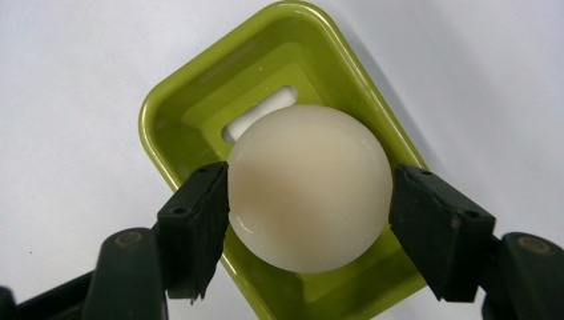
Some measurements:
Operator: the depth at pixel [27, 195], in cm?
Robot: 16.2 cm
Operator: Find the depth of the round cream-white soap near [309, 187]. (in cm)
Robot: 9.0 cm
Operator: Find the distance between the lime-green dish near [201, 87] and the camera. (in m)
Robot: 0.124 m
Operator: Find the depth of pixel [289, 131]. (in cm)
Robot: 9.2 cm
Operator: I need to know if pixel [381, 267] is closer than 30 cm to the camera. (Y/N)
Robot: Y
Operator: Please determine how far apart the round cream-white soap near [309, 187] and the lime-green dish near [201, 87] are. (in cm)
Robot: 6.7 cm
